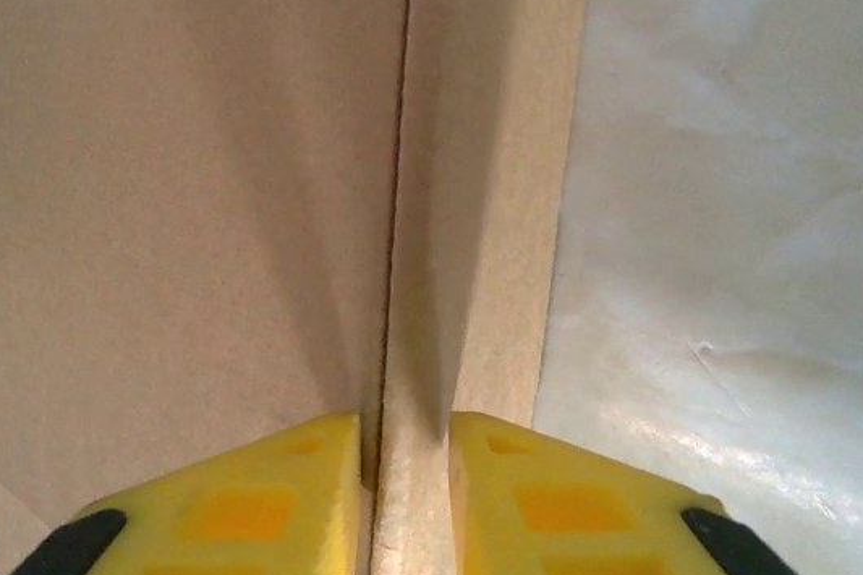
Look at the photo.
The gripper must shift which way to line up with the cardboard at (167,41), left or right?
left
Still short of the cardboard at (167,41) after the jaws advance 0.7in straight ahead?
yes
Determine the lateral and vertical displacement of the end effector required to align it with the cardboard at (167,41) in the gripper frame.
left: 1.5in / up: 2.0in
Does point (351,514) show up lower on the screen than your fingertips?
yes
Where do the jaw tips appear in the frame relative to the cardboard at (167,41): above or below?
below
